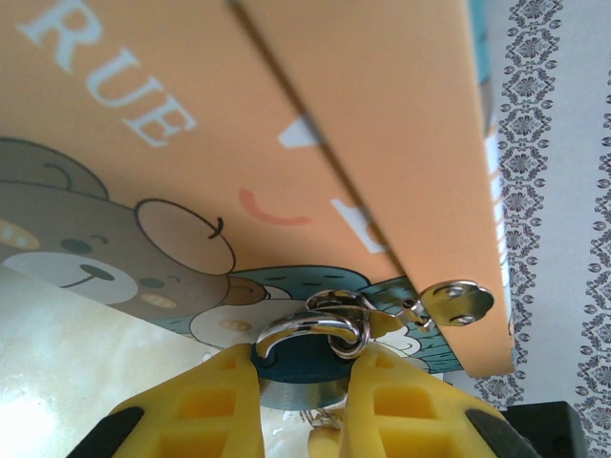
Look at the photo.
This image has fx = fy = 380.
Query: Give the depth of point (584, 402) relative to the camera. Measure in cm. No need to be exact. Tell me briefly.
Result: The depth is 53cm.
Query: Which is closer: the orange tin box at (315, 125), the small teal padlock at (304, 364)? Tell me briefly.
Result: The orange tin box is nearer the lens.
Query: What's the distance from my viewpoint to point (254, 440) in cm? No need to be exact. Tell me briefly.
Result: Estimated at 6cm.
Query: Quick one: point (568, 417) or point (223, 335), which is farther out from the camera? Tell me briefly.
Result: Probably point (568, 417).
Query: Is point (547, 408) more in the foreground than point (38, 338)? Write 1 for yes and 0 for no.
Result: 0
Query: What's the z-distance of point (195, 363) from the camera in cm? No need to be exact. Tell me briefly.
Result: The camera is 16cm from point (195, 363).
